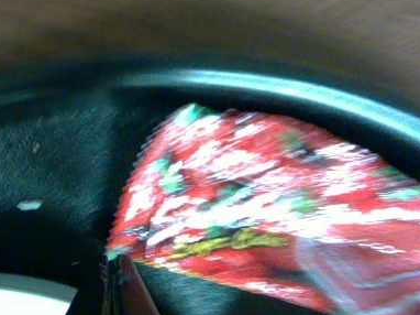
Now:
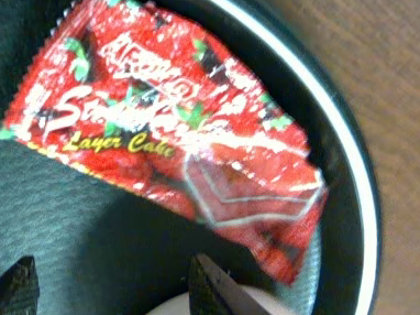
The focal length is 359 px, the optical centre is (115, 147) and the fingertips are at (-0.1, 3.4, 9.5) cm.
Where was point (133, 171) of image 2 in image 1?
[245, 269]
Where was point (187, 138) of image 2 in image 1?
[299, 225]
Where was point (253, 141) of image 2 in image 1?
[382, 215]
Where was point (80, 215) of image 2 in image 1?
out of view
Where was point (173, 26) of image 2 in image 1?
[257, 125]
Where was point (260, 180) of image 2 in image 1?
[402, 254]
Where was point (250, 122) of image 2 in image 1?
[372, 197]
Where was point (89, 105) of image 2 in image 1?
[186, 213]
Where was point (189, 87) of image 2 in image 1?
[288, 176]
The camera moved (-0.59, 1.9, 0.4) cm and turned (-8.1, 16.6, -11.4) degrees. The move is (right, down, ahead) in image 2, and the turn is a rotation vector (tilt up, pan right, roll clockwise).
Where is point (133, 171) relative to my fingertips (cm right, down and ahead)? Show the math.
Same point in image 1: (245, 269)
Lens distortion: small
Corrected for the turn = (245, 269) rotated by (8.1, -16.6, 11.4) degrees = (114, 221)
Parallax in y = 221 − 171 = 50 px
Pixels from centre = 221 − 147 = 74 px
Depth = (focal length × move down − pixels from centre × move ahead) ÷ parallax = (359 × 1.9 − 74 × 0.4) ÷ 50 = (682.1 − 29.6) ÷ 50 = 652.5 ÷ 50 = 13.1 cm
Right of the camera = (x − centre x) × depth ÷ focal length = (133 − 115) × 13.1 ÷ 359 = 0.7 cm
Down from the camera = (y − centre y) × depth ÷ focal length = (171 − 147) × 13.1 ÷ 359 = 0.9 cm
Offset = (right, down, depth) − fingertips = (0.7, 0.9, 13.1) − (-0.1, 3.4, 9.5) = (0.8, -2.5, 3.6) cm
Is that point where the fingertips would close? no
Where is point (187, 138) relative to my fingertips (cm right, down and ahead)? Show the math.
Same point in image 1: (299, 225)
Lens distortion: small
Corrected for the turn = (299, 225) rotated by (8.1, -16.6, 11.4) degrees = (168, 190)
Parallax in y = 190 − 138 = 52 px
Pixels from centre = 190 − 147 = 43 px
Depth = (focal length × move down − pixels from centre × move ahead) ÷ parallax = (359 × 1.9 − 43 × 0.4) ÷ 52 = (682.1 − 17.2) ÷ 52 = 664.9 ÷ 52 = 12.8 cm
Right of the camera = (x − centre x) × depth ÷ focal length = (187 − 115) × 12.8 ÷ 359 = 2.6 cm
Down from the camera = (y − centre y) × depth ÷ focal length = (138 − 147) × 12.8 ÷ 359 = -0.3 cm
Offset = (right, down, depth) − fingertips = (2.6, -0.3, 12.8) − (-0.1, 3.4, 9.5) = (2.7, -3.7, 3.3) cm
Is that point where the fingertips would close? no
